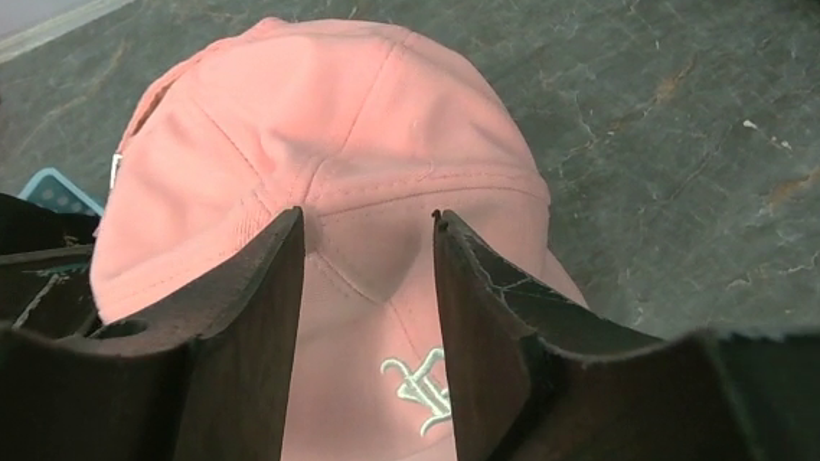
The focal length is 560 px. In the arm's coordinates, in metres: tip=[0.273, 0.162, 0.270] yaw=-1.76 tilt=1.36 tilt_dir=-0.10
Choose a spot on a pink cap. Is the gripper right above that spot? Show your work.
Pink cap: pixel (363, 124)
Spot straight below the gripper: (379, 239)
Error right in the image: about -0.001 m
Error up in the image: about 0.033 m
Image right, in the arm's axes = (cos(yaw), sin(yaw)) = (cos(-1.76), sin(-1.76)) = (-0.188, -0.982)
Image up, in the arm's axes = (-sin(yaw), cos(yaw)) = (0.982, -0.188)
Move = error right * image right + error up * image up = -0.001 * (-0.188, -0.982) + 0.033 * (0.982, -0.188) = (0.033, -0.005) m
Target = tip + move = (0.273, 0.162) + (0.033, -0.005) = (0.306, 0.157) m
Distance to move = sqrt(0.033^2 + (-0.005)^2) = 0.033 m
Lined up (within 0.02 m)? 0.033 >= 0.02, so no
